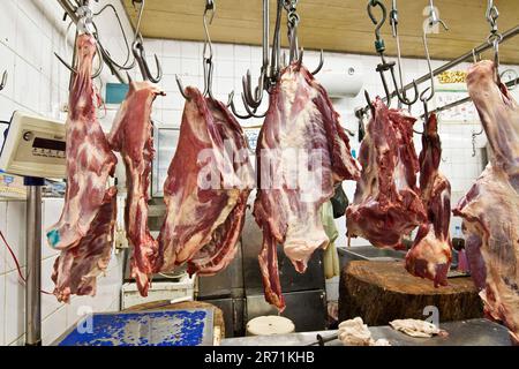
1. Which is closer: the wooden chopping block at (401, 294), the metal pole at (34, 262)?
the metal pole
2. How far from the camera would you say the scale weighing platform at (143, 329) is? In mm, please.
1101 millimetres
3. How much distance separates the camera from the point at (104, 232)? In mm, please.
813 millimetres
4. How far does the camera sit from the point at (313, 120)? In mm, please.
845 millimetres
